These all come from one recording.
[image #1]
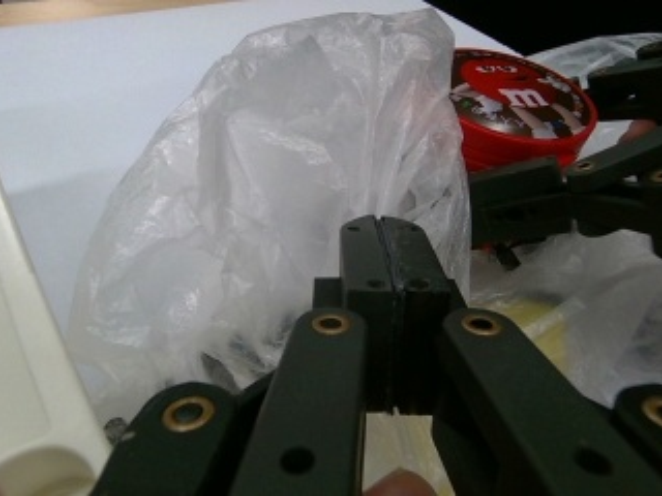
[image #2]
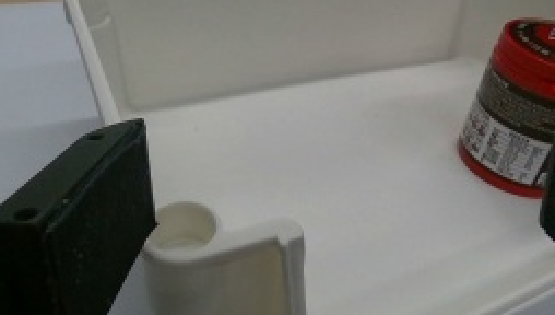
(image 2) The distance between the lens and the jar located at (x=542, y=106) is 0.21 meters.
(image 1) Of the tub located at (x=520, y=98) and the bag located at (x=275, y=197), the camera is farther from the tub.
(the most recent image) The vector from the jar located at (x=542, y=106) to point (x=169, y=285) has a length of 0.19 meters.
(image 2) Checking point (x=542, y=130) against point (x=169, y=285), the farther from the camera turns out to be point (x=542, y=130).
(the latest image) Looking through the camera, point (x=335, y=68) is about 0.33 meters away.
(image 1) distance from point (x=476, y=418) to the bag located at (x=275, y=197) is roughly 0.08 meters
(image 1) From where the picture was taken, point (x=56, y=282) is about 0.17 meters away.
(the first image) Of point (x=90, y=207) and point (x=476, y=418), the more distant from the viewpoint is point (x=90, y=207).
